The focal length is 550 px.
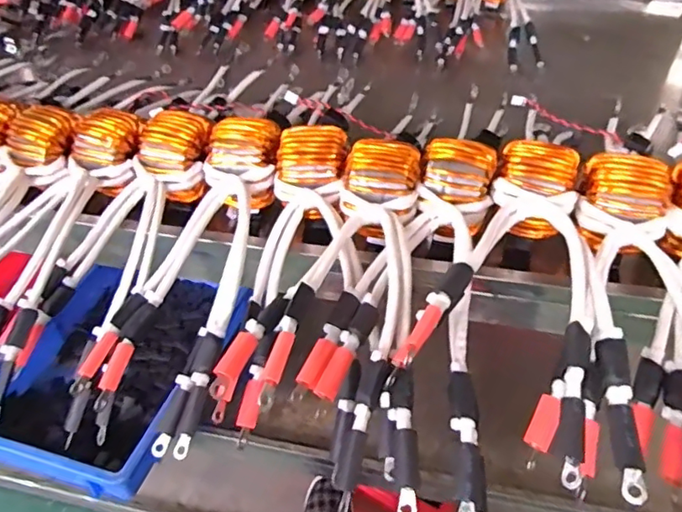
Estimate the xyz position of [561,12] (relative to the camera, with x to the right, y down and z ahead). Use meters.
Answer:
(0.383, -0.424, 0.956)

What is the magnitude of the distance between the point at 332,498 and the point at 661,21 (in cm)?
103.8

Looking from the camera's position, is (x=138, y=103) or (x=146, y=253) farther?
(x=138, y=103)

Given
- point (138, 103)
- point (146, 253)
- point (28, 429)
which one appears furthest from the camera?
point (28, 429)

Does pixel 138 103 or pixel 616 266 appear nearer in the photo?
pixel 616 266

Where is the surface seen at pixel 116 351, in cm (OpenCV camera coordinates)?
(-16.9, 7.1, 41.2)

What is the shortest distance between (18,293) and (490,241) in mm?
374

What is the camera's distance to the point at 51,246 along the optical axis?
1.525 feet

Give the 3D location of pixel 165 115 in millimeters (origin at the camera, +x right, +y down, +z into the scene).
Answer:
(-178, -142, 551)

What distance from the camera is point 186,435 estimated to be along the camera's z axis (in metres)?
0.391

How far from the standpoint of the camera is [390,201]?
46.8 cm

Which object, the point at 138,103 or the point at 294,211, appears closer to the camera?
the point at 294,211

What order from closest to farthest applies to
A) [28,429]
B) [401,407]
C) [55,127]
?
1. [401,407]
2. [55,127]
3. [28,429]

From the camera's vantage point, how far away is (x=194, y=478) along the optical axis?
3.793 ft

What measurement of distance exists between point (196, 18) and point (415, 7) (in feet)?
1.131

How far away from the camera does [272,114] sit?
585mm

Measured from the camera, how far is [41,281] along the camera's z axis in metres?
0.451

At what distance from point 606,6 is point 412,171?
74.1cm

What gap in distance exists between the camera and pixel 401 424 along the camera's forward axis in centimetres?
34.0

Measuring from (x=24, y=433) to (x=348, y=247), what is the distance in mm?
623

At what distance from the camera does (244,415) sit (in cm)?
41.3

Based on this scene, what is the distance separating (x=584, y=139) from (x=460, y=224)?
241mm

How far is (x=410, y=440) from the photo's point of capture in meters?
0.332
